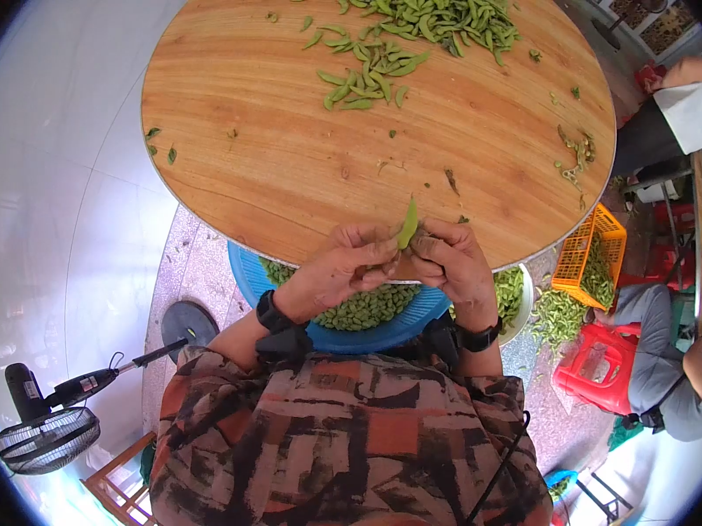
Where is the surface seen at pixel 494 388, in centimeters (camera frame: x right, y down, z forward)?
(20.5, 18.4, 31.7)

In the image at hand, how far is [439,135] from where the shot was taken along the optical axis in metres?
0.343

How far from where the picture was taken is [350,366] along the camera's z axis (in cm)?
31.6

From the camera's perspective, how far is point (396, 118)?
34.6 centimetres

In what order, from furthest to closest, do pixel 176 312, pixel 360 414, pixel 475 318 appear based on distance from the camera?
pixel 176 312
pixel 475 318
pixel 360 414

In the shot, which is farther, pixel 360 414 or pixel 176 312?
pixel 176 312

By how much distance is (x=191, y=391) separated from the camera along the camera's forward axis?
26.6 cm

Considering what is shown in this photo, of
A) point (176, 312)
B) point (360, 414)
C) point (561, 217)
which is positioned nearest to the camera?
point (360, 414)

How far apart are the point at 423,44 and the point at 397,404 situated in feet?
1.786

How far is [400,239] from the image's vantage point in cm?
26.0

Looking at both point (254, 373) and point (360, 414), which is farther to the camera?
point (254, 373)

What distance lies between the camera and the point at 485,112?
1.111 ft

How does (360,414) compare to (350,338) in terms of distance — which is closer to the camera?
(360,414)

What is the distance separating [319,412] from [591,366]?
1.752m

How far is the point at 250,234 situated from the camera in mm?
357

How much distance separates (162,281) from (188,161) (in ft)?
3.623

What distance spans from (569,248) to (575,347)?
0.569 m

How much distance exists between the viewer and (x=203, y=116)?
1.178 ft

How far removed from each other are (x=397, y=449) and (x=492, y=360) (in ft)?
0.647

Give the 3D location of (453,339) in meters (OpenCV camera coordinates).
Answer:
(0.131, 0.100, 0.320)

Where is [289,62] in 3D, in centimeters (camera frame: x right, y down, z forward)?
(-10.6, -33.8, 35.5)

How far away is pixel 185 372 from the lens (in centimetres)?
27.7

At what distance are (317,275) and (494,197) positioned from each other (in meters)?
0.272
